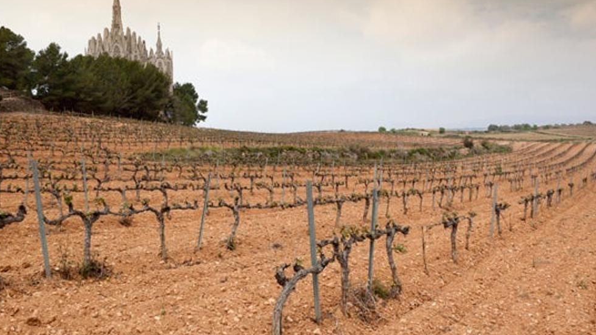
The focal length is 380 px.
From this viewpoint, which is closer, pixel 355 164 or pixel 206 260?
pixel 206 260

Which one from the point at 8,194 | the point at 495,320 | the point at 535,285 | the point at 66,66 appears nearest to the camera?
the point at 495,320

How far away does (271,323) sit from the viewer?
6.65 meters

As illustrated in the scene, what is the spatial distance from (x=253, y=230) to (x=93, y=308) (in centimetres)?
647

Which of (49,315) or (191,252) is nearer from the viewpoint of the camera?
(49,315)

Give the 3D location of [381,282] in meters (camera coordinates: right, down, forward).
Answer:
(1.87, 2.58, 8.62)

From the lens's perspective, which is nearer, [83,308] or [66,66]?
[83,308]

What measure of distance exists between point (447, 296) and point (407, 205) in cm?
1302

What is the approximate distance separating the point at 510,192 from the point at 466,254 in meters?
20.9

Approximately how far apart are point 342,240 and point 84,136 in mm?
34026

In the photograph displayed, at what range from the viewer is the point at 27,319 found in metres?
5.97

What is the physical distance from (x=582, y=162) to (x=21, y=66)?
78.3m

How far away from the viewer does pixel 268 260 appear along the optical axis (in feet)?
32.2

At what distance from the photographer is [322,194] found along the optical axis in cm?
2378

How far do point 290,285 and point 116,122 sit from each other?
1808 inches

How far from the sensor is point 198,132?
52.7 m

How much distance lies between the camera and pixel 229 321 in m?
6.59

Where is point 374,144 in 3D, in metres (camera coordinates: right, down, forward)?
(12.40, -3.73, 62.59)

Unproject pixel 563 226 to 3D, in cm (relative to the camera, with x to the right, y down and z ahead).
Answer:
(1141, 251, 1682)

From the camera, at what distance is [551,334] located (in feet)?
23.3

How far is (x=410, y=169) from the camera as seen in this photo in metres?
39.1

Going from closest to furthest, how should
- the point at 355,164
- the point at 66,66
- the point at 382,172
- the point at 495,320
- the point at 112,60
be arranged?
the point at 495,320
the point at 382,172
the point at 355,164
the point at 66,66
the point at 112,60

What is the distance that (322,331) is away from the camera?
6588mm
